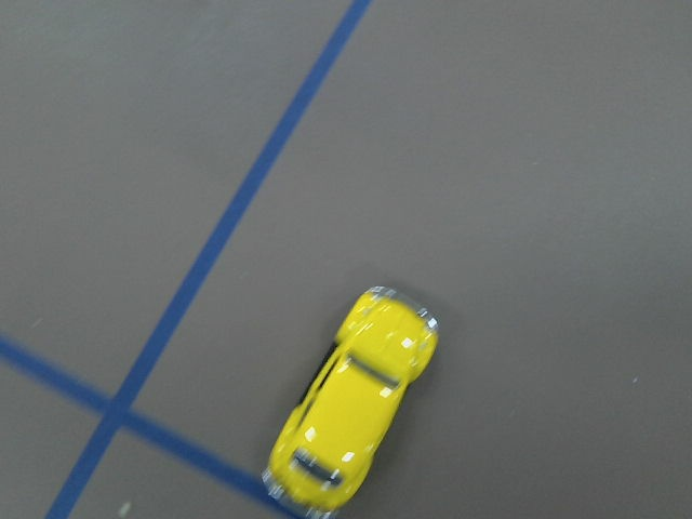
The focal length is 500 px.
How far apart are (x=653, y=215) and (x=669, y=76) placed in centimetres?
9.2

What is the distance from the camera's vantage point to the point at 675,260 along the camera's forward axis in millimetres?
289

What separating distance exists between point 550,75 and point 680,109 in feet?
0.272

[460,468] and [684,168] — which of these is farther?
[684,168]

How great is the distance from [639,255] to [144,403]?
0.939 ft

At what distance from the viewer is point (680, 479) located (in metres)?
0.268

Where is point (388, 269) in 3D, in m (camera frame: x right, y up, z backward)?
(0.024, -0.005, -0.280)

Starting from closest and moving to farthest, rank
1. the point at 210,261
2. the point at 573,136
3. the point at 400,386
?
1. the point at 400,386
2. the point at 210,261
3. the point at 573,136

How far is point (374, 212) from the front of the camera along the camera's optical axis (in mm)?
285

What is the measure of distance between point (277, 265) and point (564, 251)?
6.43 inches

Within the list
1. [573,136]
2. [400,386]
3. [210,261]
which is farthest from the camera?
[573,136]

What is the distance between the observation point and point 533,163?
0.967 ft

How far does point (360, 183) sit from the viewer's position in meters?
0.287

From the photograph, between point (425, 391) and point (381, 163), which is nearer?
point (425, 391)

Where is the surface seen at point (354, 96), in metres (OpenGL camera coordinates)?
(0.005, 0.097, -0.296)

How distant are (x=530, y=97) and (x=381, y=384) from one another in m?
0.193

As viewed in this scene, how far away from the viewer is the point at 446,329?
10.85 inches

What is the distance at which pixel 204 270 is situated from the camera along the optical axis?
0.274 meters

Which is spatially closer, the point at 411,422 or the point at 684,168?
the point at 411,422

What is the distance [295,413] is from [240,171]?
13.6 cm

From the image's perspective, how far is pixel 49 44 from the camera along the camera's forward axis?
0.293m

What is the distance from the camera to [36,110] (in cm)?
28.5

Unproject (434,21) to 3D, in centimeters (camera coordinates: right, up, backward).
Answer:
(5.4, 14.7, -30.7)
